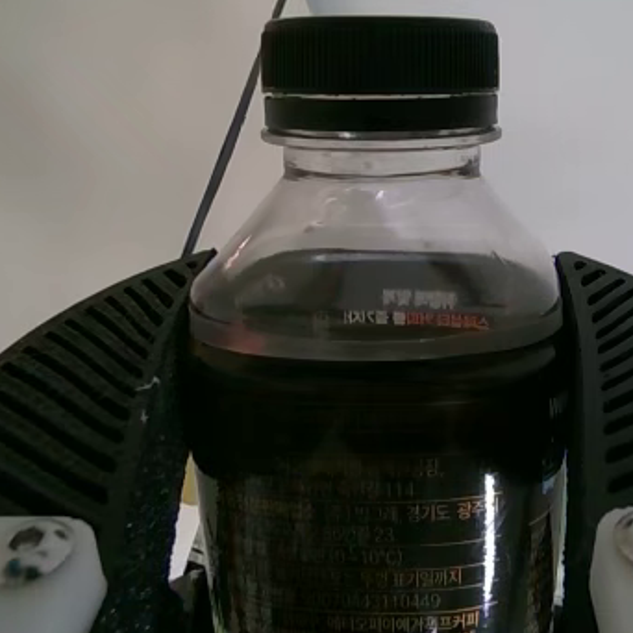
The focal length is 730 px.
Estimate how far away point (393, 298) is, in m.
0.096
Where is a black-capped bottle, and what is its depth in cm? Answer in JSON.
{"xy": [372, 471], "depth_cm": 9.3}
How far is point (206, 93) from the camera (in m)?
0.539
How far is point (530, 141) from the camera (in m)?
0.740
